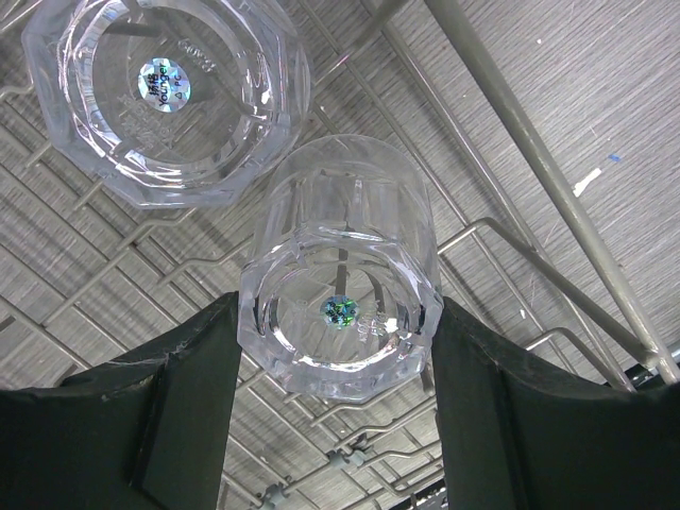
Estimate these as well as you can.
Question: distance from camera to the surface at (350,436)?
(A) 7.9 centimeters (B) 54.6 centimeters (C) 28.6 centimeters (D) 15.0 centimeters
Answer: C

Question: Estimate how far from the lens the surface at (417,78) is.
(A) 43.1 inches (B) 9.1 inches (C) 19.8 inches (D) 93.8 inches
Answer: B

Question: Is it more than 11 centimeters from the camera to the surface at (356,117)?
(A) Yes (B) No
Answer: A

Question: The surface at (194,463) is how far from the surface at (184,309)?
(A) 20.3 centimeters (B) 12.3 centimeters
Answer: A

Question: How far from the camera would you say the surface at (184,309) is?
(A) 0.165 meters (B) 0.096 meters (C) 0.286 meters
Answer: C

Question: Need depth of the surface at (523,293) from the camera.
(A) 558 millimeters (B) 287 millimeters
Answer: B

